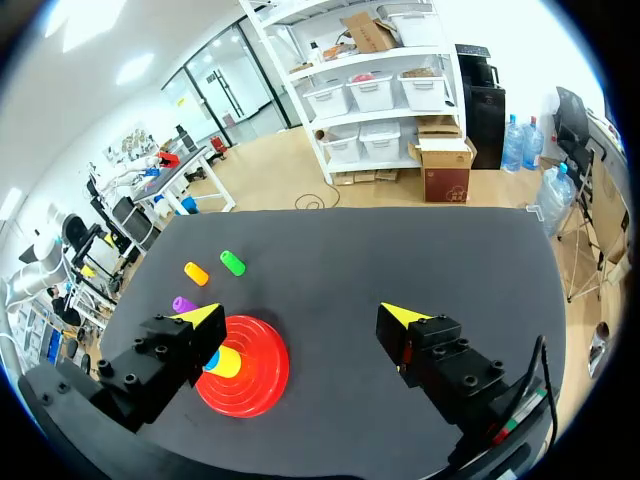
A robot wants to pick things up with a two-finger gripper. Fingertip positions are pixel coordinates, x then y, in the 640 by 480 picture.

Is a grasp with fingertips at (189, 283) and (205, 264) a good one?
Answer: Yes

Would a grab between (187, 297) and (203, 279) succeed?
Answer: No

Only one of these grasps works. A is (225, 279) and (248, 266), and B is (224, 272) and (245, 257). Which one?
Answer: B

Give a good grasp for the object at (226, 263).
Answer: [[226, 272], [242, 255]]

